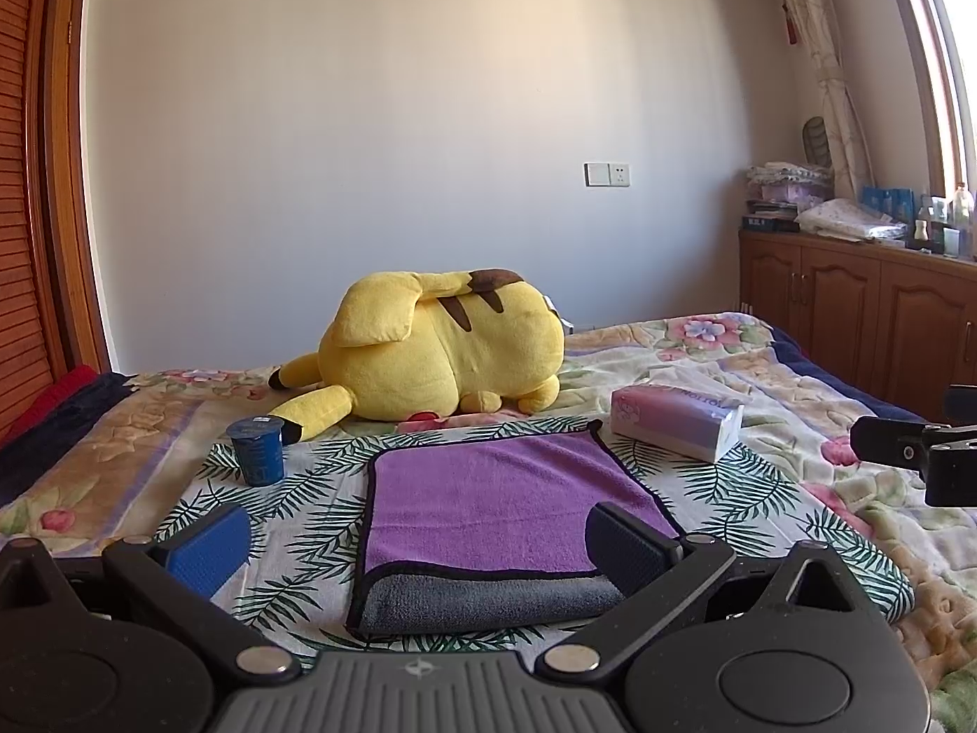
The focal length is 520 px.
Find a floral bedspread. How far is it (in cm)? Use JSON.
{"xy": [127, 474], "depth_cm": 58.6}
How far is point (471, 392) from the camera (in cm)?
77.7
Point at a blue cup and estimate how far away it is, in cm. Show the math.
Position in the image: (255, 439)
Endpoints: (254, 418), (256, 485)
Apparent size = sqrt((256 - 254)^2 + (485 - 418)^2) = 67 px
Actual size ≈ 7.6 cm
Depth = focal length * actual size / apparent size = 520 * 7.6 / 67 = 59.0 cm
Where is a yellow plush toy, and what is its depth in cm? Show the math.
Position in the image: (442, 345)
Endpoints: (405, 272), (422, 411)
Apparent size = sqrt((422 - 405)^2 + (411 - 272)^2) = 140 px
Actual size ≈ 20.9 cm
Depth = focal length * actual size / apparent size = 520 * 20.9 / 140 = 77.6 cm
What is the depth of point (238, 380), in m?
0.98
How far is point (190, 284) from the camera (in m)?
1.70
